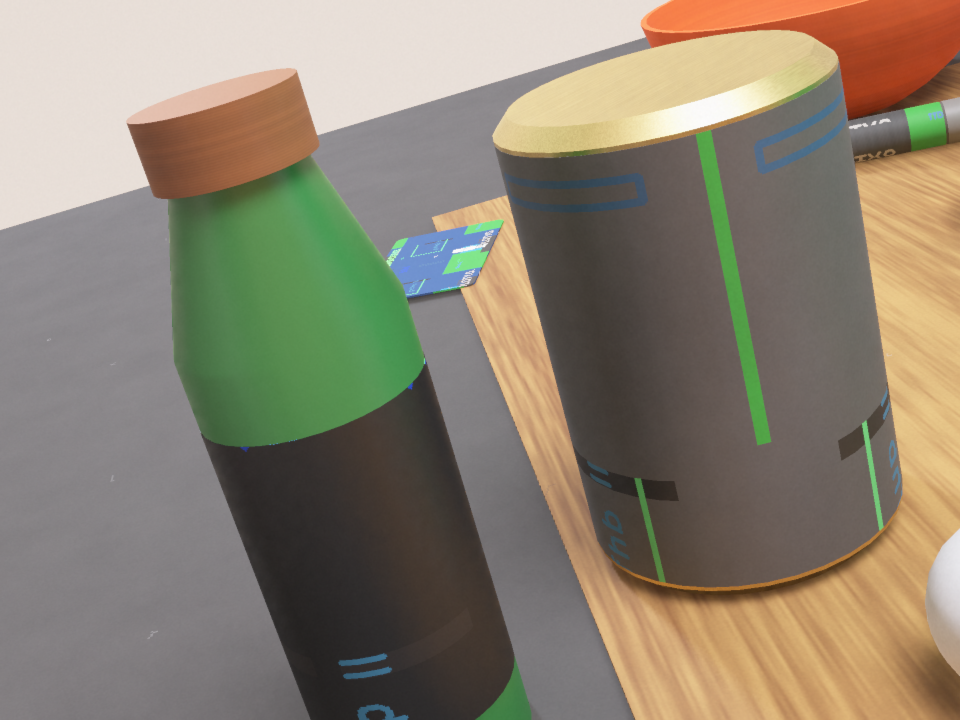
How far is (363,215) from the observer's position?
684mm

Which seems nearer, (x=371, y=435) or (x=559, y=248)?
(x=371, y=435)

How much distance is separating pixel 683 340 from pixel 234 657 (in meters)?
0.142

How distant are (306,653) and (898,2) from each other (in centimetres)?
42.3

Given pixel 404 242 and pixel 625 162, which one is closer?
pixel 625 162

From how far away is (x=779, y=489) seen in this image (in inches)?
10.43

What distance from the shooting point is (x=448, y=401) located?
0.425 metres

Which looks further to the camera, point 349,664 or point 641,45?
point 641,45

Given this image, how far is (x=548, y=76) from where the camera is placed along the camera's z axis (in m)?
0.915

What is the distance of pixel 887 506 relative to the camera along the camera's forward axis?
0.282 meters

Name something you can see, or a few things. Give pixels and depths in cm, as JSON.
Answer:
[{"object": "can", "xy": [709, 307], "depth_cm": 24.9}]

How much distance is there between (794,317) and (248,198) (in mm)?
112

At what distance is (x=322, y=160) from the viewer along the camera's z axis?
849mm

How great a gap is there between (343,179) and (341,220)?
57.1 cm

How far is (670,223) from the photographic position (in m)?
0.243

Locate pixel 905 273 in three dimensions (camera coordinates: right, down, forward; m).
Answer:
(0.141, -0.029, 0.419)

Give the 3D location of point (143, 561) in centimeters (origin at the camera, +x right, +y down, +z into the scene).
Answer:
(-10.0, 6.0, 37.5)

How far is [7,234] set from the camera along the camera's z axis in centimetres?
89.9
